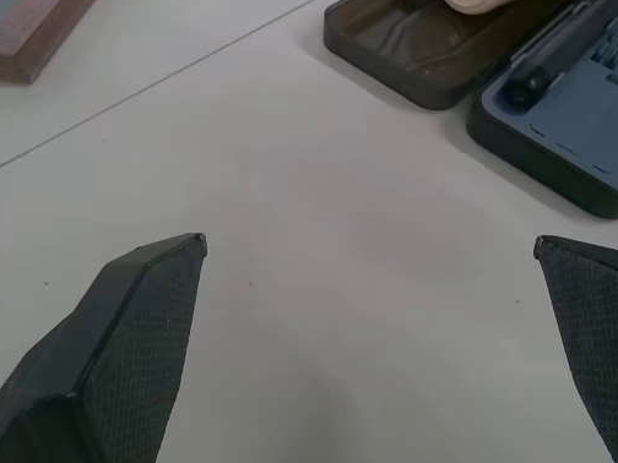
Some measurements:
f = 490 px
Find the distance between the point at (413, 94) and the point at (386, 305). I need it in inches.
4.4
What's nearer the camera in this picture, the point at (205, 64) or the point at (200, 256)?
point at (200, 256)
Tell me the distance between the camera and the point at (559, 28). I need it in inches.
9.2
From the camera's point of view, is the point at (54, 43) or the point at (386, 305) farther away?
point at (54, 43)
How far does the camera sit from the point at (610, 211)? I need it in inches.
7.5
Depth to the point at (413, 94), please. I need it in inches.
8.9
